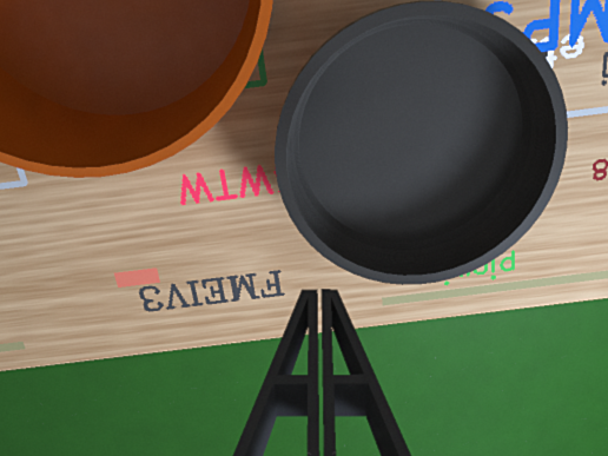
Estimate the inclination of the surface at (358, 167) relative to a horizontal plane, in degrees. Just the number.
0
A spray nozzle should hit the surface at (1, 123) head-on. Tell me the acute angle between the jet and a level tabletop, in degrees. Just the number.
3
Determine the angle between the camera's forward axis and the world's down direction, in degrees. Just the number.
24
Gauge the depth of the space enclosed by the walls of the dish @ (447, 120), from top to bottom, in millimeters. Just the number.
23
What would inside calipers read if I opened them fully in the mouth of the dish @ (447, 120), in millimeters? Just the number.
112
